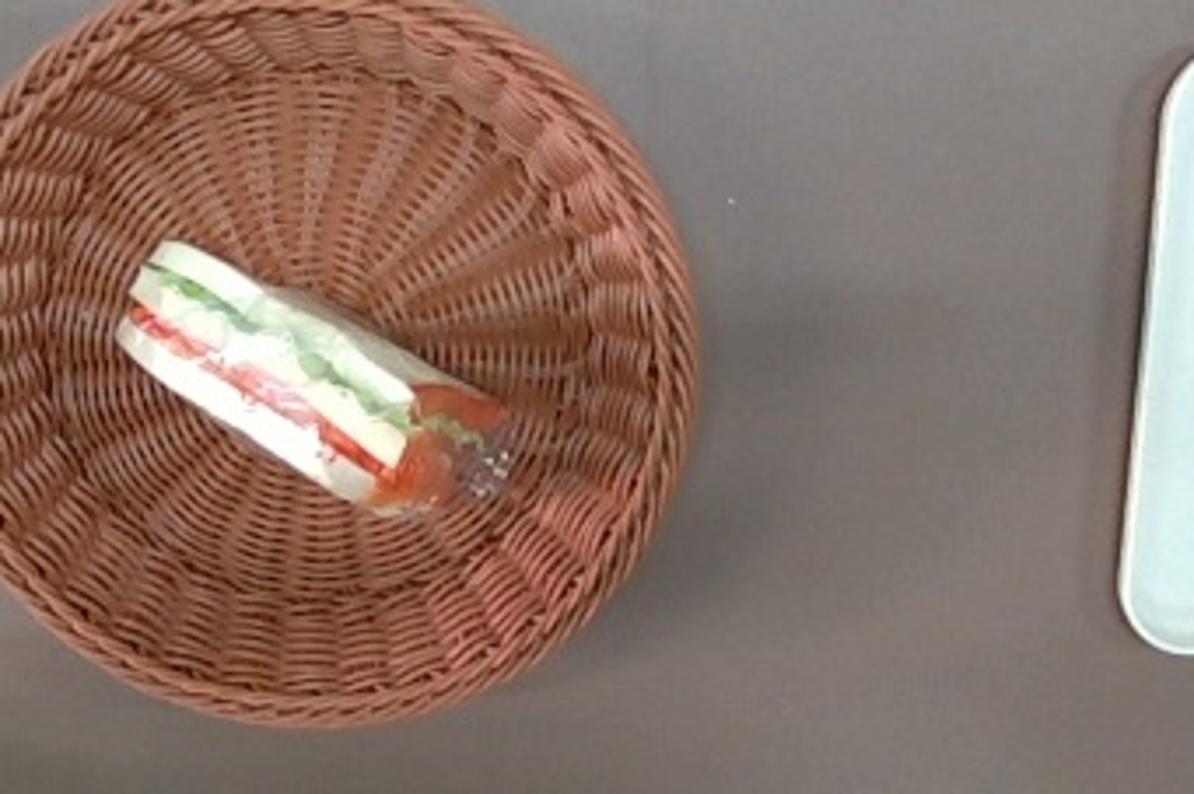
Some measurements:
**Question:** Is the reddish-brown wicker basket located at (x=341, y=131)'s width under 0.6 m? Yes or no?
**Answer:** Yes.

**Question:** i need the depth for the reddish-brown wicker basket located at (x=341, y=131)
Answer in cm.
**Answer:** Approximately 53.0 cm.

